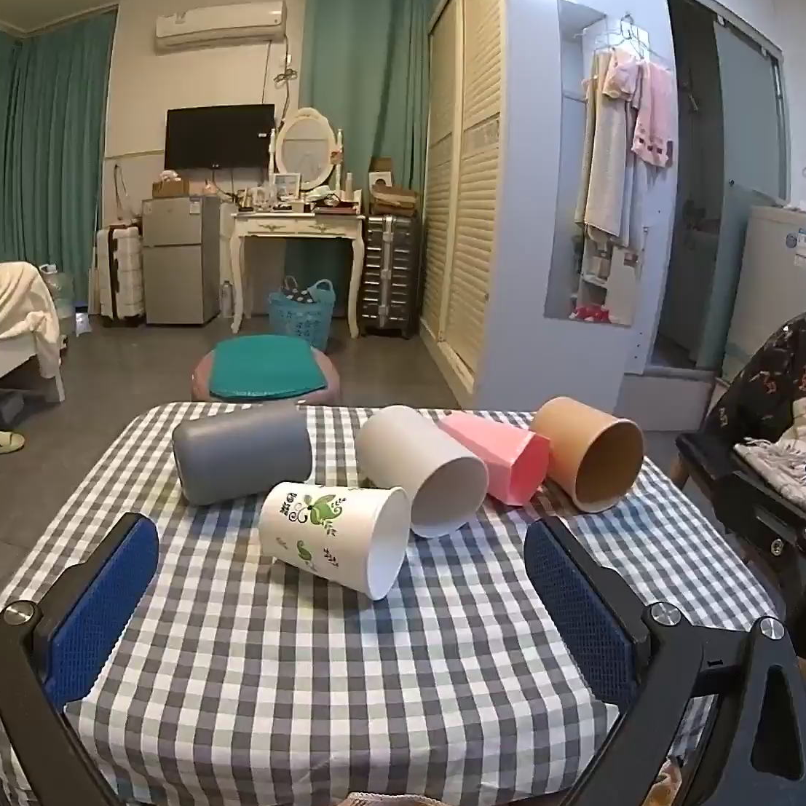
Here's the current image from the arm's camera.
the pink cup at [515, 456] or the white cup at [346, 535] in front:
the white cup
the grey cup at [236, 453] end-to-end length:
10.3 cm
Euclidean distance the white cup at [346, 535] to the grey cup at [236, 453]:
12.2 cm
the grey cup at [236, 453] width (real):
6.6 cm
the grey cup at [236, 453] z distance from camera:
32.6 cm
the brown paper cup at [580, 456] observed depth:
31.3 cm
